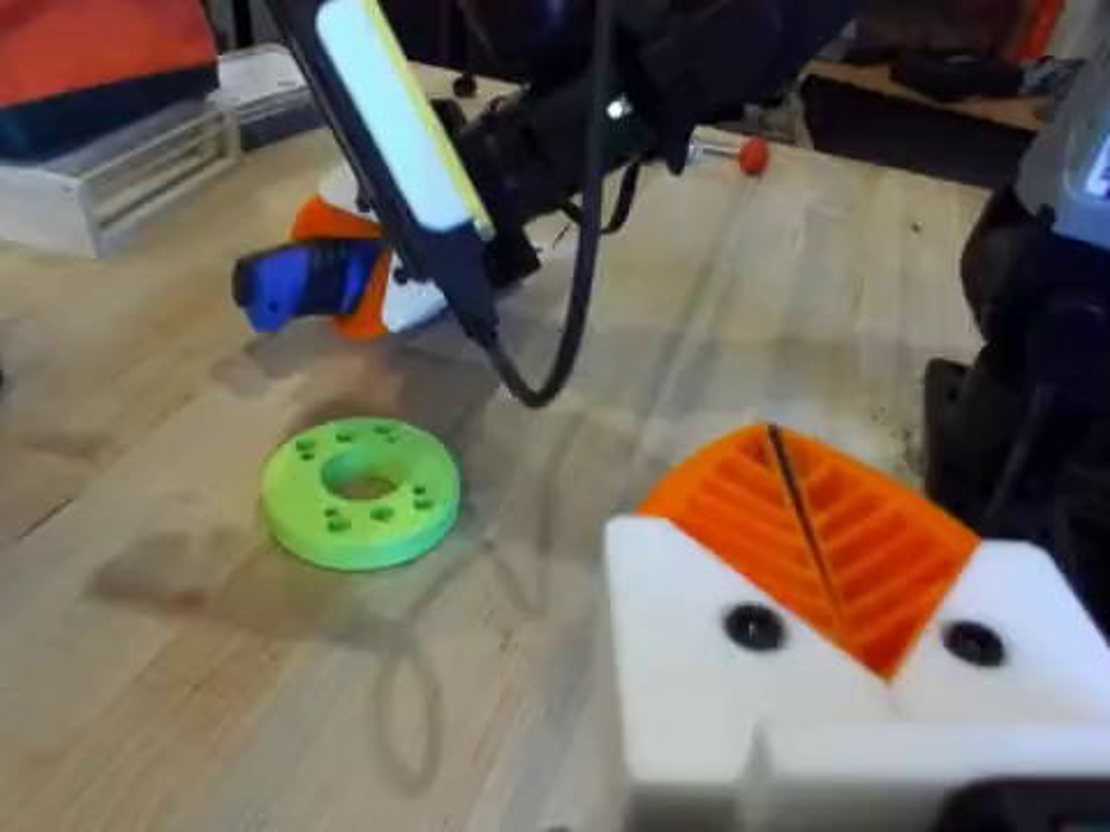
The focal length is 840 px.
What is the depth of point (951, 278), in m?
0.675
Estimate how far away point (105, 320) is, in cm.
49.7
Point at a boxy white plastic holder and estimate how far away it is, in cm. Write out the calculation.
Position in the image: (68, 206)
Edges: (79, 148), (98, 255)
Apparent size = √((98 - 79)² + (255 - 148)²) = 109 px
Real size ≈ 7.2 cm
Distance = focal length · real size / apparent size = 840 · 7.2 / 109 = 55.5 cm
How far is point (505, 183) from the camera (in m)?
0.409
